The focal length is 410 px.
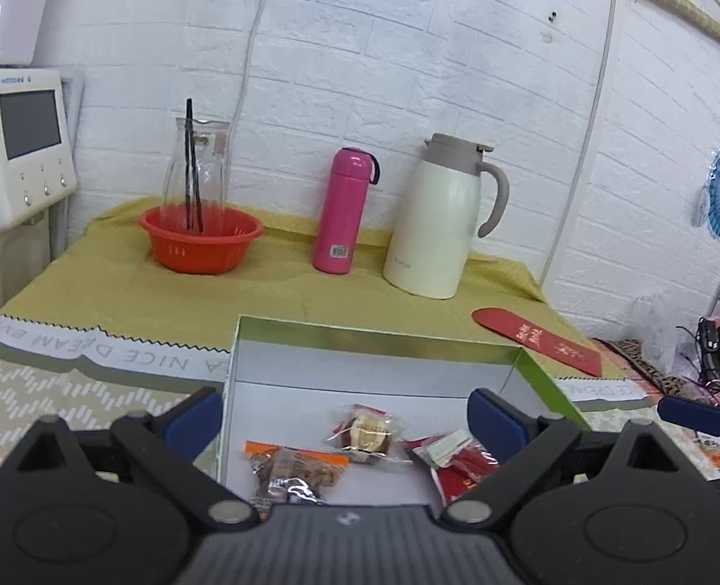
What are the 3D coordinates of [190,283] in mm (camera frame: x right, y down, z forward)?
(-221, -12, 503)

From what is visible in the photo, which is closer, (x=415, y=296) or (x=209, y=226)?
(x=209, y=226)

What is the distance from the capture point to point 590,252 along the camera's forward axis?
83.3 centimetres

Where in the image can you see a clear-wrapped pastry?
[367,428]

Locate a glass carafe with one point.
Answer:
(196, 170)

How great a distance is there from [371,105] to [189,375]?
514 millimetres

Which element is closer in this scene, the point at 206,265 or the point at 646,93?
the point at 206,265

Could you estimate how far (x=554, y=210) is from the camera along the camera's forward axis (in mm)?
776

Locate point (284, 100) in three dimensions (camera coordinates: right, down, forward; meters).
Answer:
(-0.121, -0.311, 0.604)

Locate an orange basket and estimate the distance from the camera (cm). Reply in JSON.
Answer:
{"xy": [202, 241], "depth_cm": 48.8}

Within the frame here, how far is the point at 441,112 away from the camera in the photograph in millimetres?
656

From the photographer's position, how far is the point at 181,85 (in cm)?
55.9

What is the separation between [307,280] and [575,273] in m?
0.623

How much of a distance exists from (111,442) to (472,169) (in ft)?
2.010

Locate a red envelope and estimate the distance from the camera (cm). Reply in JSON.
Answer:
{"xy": [539, 340], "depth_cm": 59.2}

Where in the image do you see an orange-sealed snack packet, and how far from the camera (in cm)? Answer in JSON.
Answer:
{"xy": [293, 471], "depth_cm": 22.6}

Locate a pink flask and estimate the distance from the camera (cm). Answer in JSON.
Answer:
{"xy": [342, 211], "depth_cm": 62.5}

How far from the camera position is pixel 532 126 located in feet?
2.272

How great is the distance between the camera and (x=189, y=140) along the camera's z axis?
1.564 feet

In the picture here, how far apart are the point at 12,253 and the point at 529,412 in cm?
73.4

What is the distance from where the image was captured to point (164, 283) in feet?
1.577

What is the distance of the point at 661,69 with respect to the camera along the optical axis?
2.180ft

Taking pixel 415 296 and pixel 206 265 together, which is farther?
pixel 415 296
